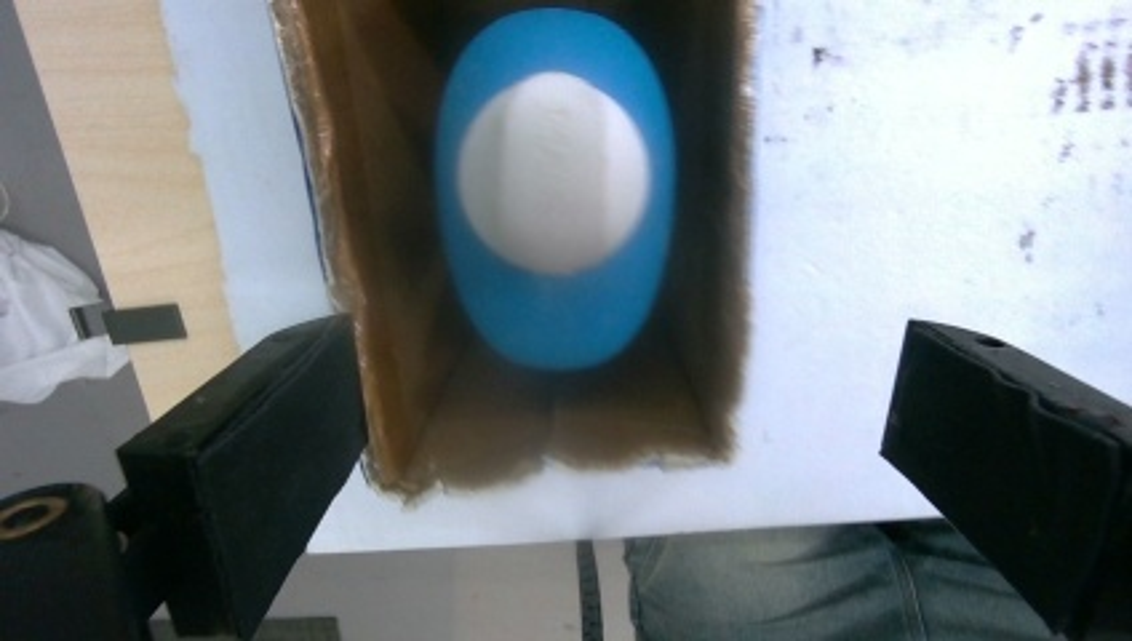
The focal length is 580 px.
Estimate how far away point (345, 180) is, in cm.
13.8
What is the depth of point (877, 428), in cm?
32.2
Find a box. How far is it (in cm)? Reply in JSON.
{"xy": [663, 420], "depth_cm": 15.4}
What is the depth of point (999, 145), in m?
0.28
